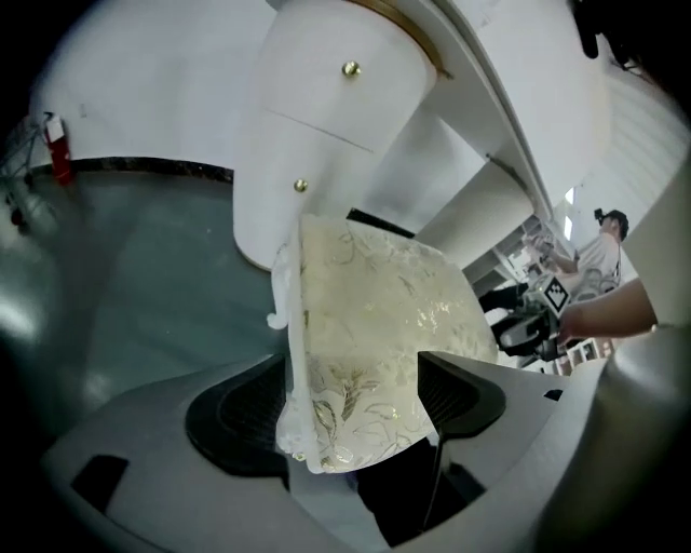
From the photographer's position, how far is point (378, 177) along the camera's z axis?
78.9cm

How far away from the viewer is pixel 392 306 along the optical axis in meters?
0.170

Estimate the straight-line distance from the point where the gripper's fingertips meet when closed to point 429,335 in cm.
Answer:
10.5

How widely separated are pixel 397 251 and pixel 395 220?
0.916 meters

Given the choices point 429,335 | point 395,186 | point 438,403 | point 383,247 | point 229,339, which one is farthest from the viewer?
point 395,186

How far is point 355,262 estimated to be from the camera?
0.591 ft

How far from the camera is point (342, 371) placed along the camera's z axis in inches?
4.55

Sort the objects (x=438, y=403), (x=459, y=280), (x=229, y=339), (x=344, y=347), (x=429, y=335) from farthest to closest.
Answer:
(x=229, y=339)
(x=459, y=280)
(x=429, y=335)
(x=344, y=347)
(x=438, y=403)

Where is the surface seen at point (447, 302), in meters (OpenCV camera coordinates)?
(0.147, 0.040, 0.219)

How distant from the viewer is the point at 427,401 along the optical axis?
0.067m

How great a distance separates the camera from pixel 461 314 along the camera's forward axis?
22.1cm

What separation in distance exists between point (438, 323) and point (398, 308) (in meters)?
0.067

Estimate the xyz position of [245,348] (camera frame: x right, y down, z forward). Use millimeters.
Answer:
(-279, 197, 381)

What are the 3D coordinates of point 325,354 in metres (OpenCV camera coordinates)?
(-0.017, 0.061, 0.117)

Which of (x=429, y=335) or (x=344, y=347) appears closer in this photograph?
(x=344, y=347)

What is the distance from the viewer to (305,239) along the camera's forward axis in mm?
170

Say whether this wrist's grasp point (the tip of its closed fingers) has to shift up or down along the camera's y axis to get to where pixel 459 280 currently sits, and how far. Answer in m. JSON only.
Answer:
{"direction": "up", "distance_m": 0.045}

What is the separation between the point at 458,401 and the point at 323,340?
9.8 cm

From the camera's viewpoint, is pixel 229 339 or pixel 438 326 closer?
pixel 438 326

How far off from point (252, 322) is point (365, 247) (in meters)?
0.411

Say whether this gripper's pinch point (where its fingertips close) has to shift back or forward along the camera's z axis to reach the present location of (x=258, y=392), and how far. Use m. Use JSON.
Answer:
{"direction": "back", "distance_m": 0.055}

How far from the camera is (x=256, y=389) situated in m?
0.054

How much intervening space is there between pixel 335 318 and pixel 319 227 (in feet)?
0.360

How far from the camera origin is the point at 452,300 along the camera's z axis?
0.229m

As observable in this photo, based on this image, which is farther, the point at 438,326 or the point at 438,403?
the point at 438,326

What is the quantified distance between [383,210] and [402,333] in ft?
3.130

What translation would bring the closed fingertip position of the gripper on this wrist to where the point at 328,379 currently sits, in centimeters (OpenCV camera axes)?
(-2.2, 2.4, -0.1)
